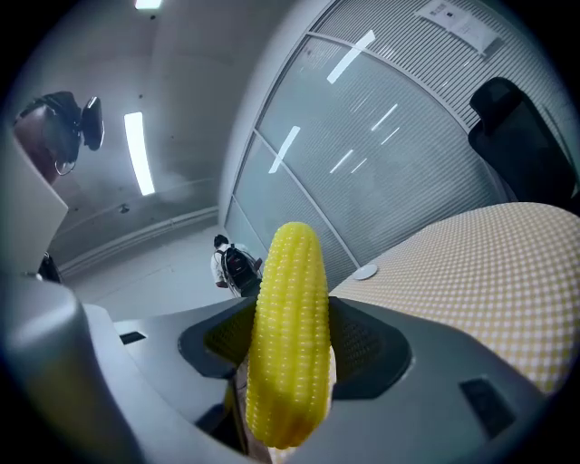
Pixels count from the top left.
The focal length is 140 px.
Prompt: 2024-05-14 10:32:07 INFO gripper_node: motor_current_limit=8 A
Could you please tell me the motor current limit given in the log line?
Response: 8 A

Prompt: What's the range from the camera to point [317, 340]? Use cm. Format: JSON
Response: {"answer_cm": 7.2}

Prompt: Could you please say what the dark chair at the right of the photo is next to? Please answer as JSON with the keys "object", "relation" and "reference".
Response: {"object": "dark chair", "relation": "next to", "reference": "surface covered with a checkered cloth"}

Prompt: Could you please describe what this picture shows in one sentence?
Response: A wide-angle view from a gripper shows a yellow corn cob held up close in an office-like room, with a checkered cloth on the right and a person wearing a backpack in the background.

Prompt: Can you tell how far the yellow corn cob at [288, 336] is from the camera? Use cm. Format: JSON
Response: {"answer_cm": 7.2}

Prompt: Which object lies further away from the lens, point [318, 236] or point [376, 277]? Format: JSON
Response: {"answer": "point [318, 236]"}

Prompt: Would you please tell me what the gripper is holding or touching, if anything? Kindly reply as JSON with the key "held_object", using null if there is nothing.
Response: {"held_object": "yellow corn cob"}

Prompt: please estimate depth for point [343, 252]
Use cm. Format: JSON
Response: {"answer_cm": 108.6}

